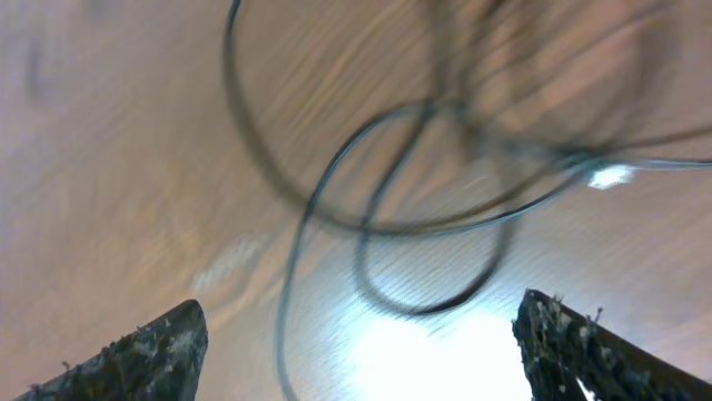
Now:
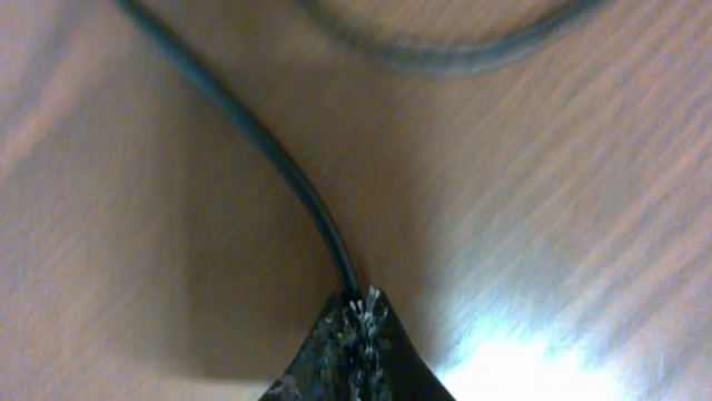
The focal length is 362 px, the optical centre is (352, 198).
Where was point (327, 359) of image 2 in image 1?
on the gripper
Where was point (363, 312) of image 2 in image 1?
on the gripper
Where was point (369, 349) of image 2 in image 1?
on the gripper
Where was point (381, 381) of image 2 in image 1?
on the gripper
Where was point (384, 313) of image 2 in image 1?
on the gripper
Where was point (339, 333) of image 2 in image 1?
on the gripper
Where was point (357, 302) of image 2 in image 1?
on the gripper
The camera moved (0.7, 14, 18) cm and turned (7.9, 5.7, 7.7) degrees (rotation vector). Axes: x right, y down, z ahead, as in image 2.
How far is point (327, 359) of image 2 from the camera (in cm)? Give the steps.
Same point in image 1: it moves with the camera, so can't triangulate
Estimated depth: about 6.3 cm
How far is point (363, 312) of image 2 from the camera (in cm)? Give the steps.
Same point in image 1: it moves with the camera, so can't triangulate
Estimated depth: about 8.2 cm
